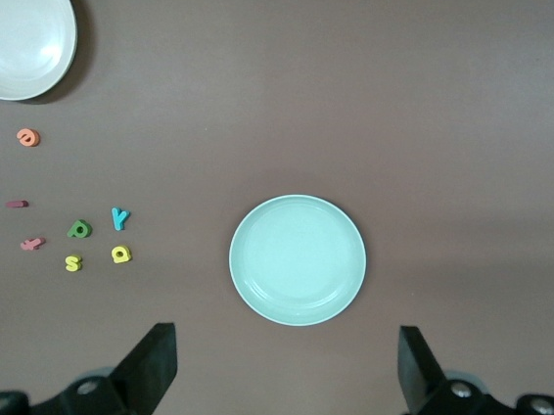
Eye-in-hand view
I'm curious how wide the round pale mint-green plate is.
0.197 m
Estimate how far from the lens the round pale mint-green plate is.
0.566 m
